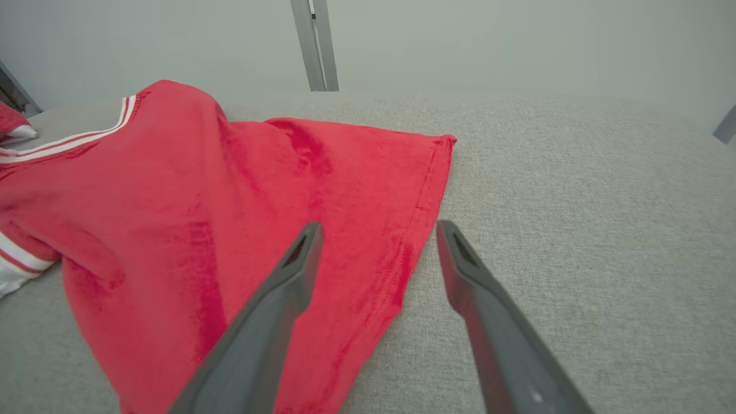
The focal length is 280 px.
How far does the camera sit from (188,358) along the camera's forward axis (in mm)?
146

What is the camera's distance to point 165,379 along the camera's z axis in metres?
0.141

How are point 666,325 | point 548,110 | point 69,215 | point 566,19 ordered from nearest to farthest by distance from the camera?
point 666,325, point 69,215, point 548,110, point 566,19

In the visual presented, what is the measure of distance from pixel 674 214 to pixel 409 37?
57.2cm

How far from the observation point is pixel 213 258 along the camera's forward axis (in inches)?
7.33

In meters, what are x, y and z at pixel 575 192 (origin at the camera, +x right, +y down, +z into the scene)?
(0.161, -0.011, 0.217)

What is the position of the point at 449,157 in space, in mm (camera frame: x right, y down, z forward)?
(68, -41, 237)

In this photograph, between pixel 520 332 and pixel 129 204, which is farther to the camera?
pixel 129 204

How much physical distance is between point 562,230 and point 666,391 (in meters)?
0.098

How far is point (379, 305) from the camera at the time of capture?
0.526 feet

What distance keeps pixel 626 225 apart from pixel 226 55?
0.831 metres

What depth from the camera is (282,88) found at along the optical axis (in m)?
0.734

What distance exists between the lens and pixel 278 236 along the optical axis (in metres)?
0.198

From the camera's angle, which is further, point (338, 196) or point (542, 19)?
point (542, 19)

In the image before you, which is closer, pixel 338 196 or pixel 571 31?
pixel 338 196

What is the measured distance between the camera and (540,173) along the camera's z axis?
0.771 ft

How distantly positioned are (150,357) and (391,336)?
13.0 centimetres

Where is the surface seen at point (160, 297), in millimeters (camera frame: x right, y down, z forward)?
(-124, 55, 168)

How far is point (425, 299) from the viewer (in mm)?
165

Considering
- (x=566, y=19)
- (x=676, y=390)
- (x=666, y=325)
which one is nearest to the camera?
(x=676, y=390)

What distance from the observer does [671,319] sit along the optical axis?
146 mm

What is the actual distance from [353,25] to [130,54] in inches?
24.18

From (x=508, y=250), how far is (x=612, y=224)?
8.1 centimetres
